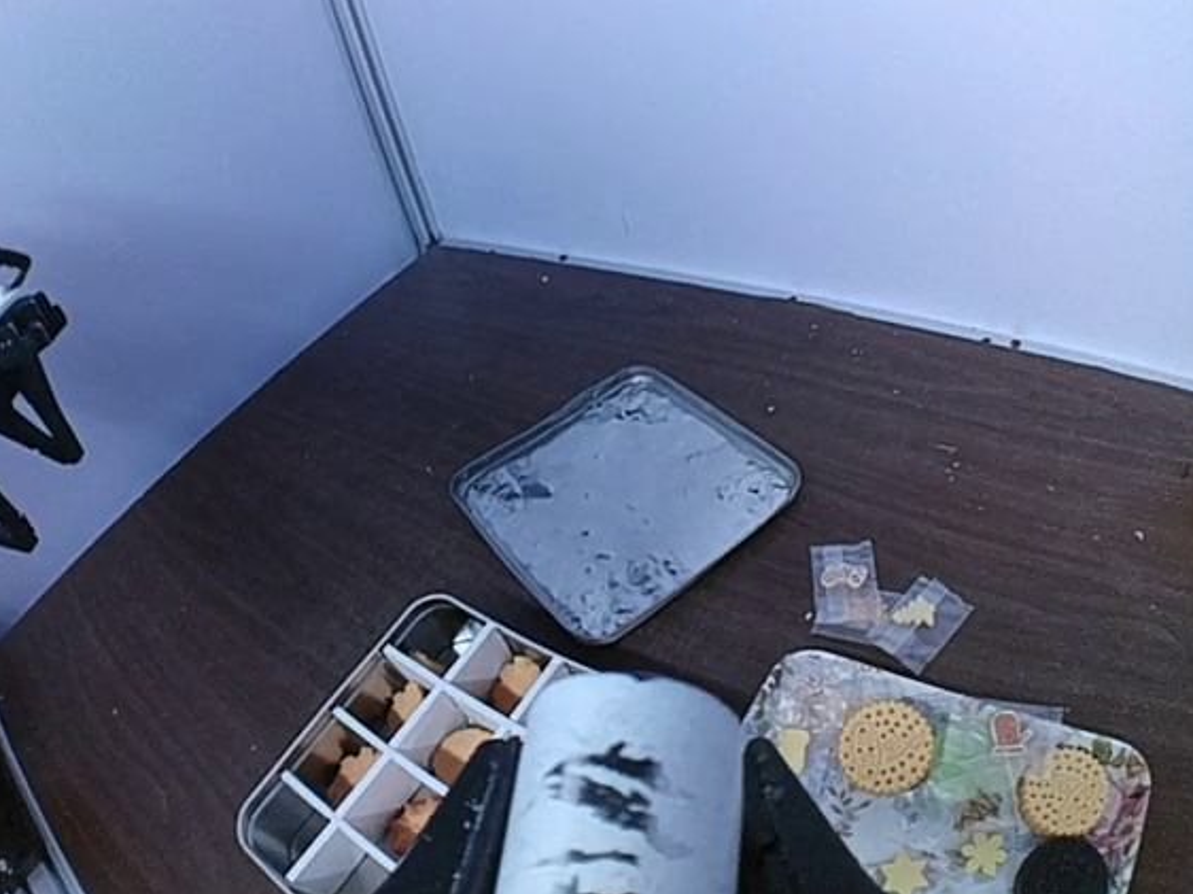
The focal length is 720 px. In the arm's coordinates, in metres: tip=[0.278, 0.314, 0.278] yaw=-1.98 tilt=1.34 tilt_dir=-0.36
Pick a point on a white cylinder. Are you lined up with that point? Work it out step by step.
White cylinder: at (627, 810)
Spot straight below the gripper: (627, 771)
Error right in the image ≈ 0.005 m
Error up in the image ≈ -0.015 m
Image right, in the arm's axes = (cos(yaw), sin(yaw)) = (cos(-1.98), sin(-1.98)) = (-0.398, -0.917)
Image up, in the arm's axes = (-sin(yaw), cos(yaw)) = (0.917, -0.398)
Move = error right × image right + error up × image up = 0.005 × (-0.398, -0.917) + (-0.015) × (0.917, -0.398) = (-0.016, 0.001) m
Target = tip + move = (0.278, 0.314) + (-0.016, 0.001) = (0.262, 0.315) m
Distance to move = √((-0.016)² + 0.001²) = 0.016 m
Lined up (within 0.02 m)? 0.016 < 0.02, so yes
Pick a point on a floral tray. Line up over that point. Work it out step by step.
Floral tray: at (952, 837)
Spot straight below the gripper: (627, 771)
Error right in the image ≈ 0.102 m
Error up in the image ≈ 0.043 m, after correcting for the viewing angle (in raw pixels, the point is below the landing spot)
Image right, in the arm's axes = (cos(yaw), sin(yaw)) = (cos(-1.98), sin(-1.98)) = (-0.398, -0.917)
Image up, in the arm's axes = (-sin(yaw), cos(yaw)) = (0.917, -0.398)
Move = error right × image right + error up × image up = 0.102 × (-0.398, -0.917) + 0.043 × (0.917, -0.398) = (-0.001, -0.111) m
Target = tip + move = (0.278, 0.314) + (-0.001, -0.111) = (0.277, 0.203) m
Distance to move = √((-0.001)² + (-0.111)²) = 0.111 m
Lined up already (within 0.02 m)? 0.111 ≥ 0.02, so no
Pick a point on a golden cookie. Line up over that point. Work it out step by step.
Golden cookie: at (886, 750)
Spot straight below the gripper: (627, 771)
Error right in the image ≈ 0.077 m
Error up in the image ≈ 0.091 m
Image right, in the arm's axes = (cos(yaw), sin(yaw)) = (cos(-1.98), sin(-1.98)) = (-0.398, -0.917)
Image up, in the arm's axes = (-sin(yaw), cos(yaw)) = (0.917, -0.398)
Move = error right × image right + error up × image up = 0.077 × (-0.398, -0.917) + 0.091 × (0.917, -0.398) = (0.053, -0.107) m
Target = tip + move = (0.278, 0.314) + (0.053, -0.107) = (0.331, 0.207) m
Distance to move = √(0.053² + (-0.107)²) = 0.119 m
Lined up already (within 0.02 m)? 0.119 ≥ 0.02, so no
